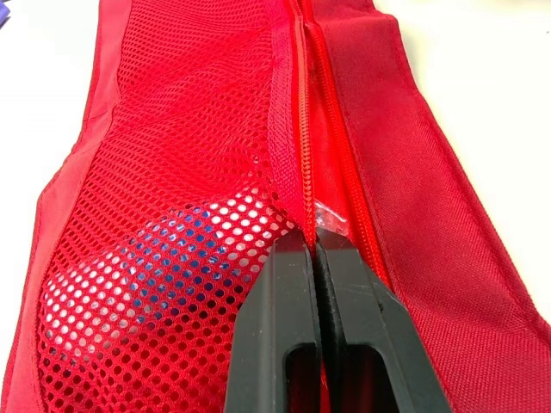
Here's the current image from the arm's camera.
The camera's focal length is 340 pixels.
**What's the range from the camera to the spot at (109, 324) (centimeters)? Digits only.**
10.4

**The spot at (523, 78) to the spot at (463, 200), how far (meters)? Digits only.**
0.057

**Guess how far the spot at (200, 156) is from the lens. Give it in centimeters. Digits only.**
12.9

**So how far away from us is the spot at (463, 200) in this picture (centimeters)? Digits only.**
10.7

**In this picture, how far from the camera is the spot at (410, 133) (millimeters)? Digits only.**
123

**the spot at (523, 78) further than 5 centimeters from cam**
yes

